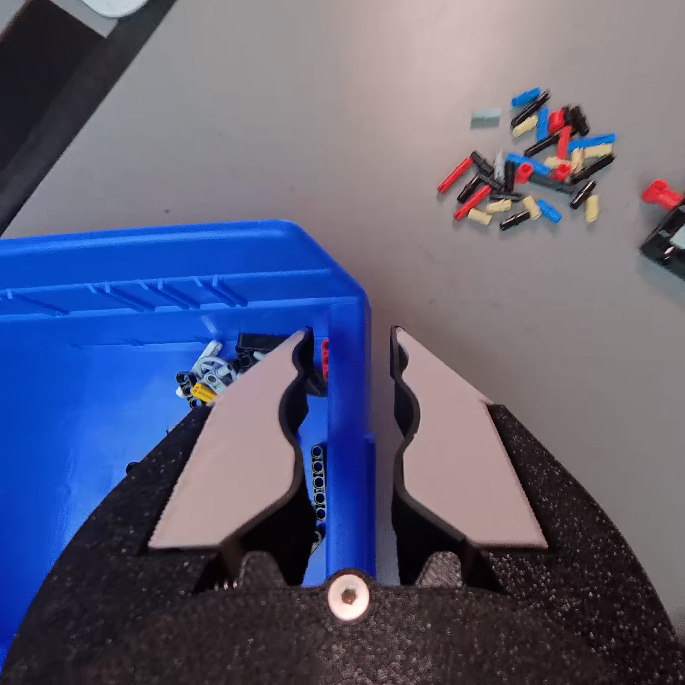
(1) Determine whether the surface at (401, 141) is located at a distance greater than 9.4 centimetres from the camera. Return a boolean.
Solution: true
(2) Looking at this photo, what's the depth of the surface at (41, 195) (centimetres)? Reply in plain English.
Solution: From the viewpoint of this photo, the surface at (41, 195) is 26.9 centimetres away.
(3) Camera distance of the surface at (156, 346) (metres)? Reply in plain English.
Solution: The surface at (156, 346) sits 0.226 metres from the camera.
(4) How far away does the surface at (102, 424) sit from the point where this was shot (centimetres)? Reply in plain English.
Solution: Along the camera's viewing axis, the surface at (102, 424) is 22.4 centimetres out.
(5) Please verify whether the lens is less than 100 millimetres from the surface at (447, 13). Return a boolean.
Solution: false
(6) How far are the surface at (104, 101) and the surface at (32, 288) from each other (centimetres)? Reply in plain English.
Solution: A string stretched from the surface at (104, 101) to the surface at (32, 288) would measure 19.1 centimetres.
